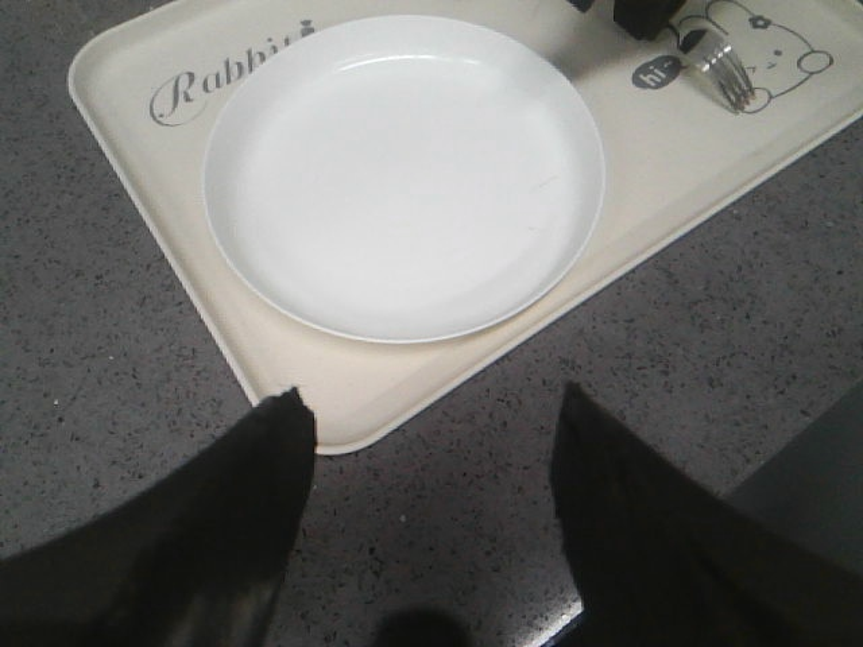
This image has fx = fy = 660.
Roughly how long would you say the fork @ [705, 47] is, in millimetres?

46 millimetres

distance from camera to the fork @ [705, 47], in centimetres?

33.8 centimetres

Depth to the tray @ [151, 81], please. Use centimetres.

35.3 centimetres

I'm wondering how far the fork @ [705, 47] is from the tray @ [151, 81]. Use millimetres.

288 millimetres

